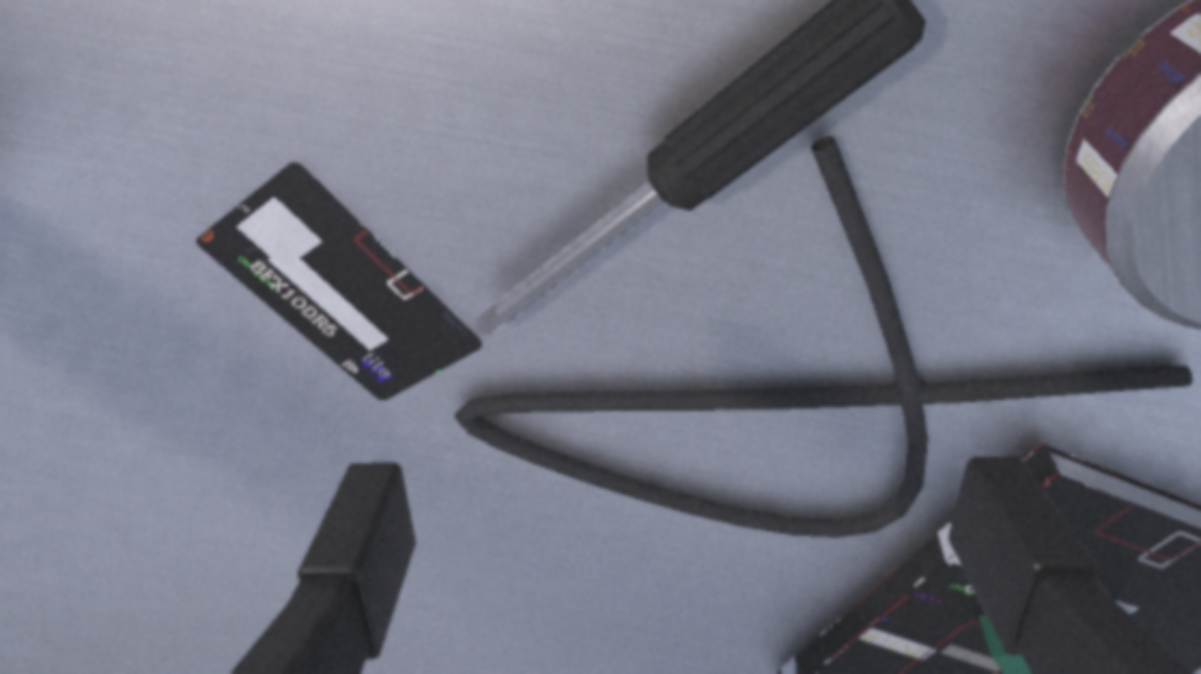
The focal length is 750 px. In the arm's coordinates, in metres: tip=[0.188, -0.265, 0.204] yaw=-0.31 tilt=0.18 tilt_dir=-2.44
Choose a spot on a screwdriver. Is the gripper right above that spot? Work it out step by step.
Screwdriver: pixel (747, 119)
Where the gripper would land: (693, 187)
Gap right in the image ≈ 0.012 m
Gap up in the image ≈ 0.030 m
Image right, in the arm's axes = (cos(yaw), sin(yaw)) = (cos(-0.31), sin(-0.31)) = (0.952, -0.305)
Image up, in the arm's axes = (-sin(yaw), cos(yaw)) = (0.305, 0.952)
Move = gap right × image right + gap up × image up = 0.012 × (0.952, -0.305) + 0.030 × (0.305, 0.952) = (0.021, 0.025) m
Target = tip + move = (0.188, -0.265) + (0.021, 0.025) = (0.209, -0.240) m
Distance to move = √(0.021² + 0.025²) = 0.033 m
Lined up (within 0.02 m)? 0.033 ≥ 0.02, so no
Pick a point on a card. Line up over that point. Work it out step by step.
Card: pixel (336, 285)
Where the gripper would land: (693, 187)
Gap right in the image ≈ -0.117 m
Gap up in the image ≈ -0.042 m
Image right, in the arm's axes = (cos(yaw), sin(yaw)) = (cos(-0.31), sin(-0.31)) = (0.952, -0.305)
Image up, in the arm's axes = (-sin(yaw), cos(yaw)) = (0.305, 0.952)
Move = gap right × image right + gap up × image up = -0.117 × (0.952, -0.305) + (-0.042) × (0.305, 0.952) = (-0.124, -0.004) m
Target = tip + move = (0.188, -0.265) + (-0.124, -0.004) = (0.064, -0.269) m
Distance to move = √((-0.124)² + (-0.004)²) = 0.124 m
Already lined up (within 0.02 m)? 0.124 ≥ 0.02, so no
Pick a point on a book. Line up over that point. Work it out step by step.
Book: pixel (1143, 563)
Where the gripper would land: (693, 187)
Gap right in the image ≈ 0.170 m
Gap up in the image ≈ -0.141 m
Image right, in the arm's axes = (cos(yaw), sin(yaw)) = (cos(-0.31), sin(-0.31)) = (0.952, -0.305)
Image up, in the arm's axes = (-sin(yaw), cos(yaw)) = (0.305, 0.952)
Move = gap right × image right + gap up × image up = 0.170 × (0.952, -0.305) + (-0.141) × (0.305, 0.952) = (0.119, -0.186) m
Target = tip + move = (0.188, -0.265) + (0.119, -0.186) = (0.307, -0.451) m
Distance to move = √(0.119² + (-0.186)²) = 0.221 m
Already lined up (within 0.02 m)? 0.221 ≥ 0.02, so no
